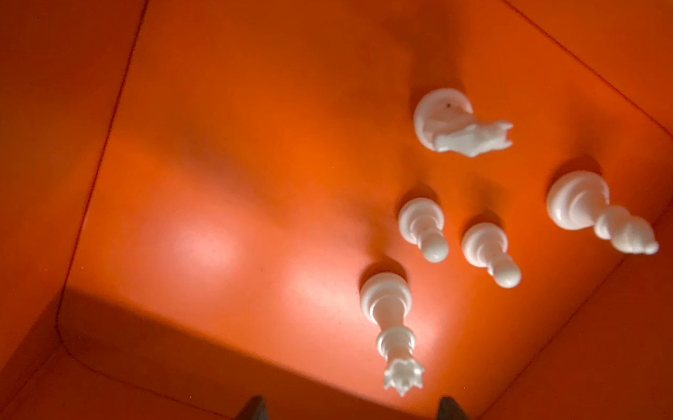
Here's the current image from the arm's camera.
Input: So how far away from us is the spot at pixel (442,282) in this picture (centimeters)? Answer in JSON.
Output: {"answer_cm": 13.8}
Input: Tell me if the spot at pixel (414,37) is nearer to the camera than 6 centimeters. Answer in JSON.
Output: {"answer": false}
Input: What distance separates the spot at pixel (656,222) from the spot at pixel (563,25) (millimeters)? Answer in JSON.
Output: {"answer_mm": 88}
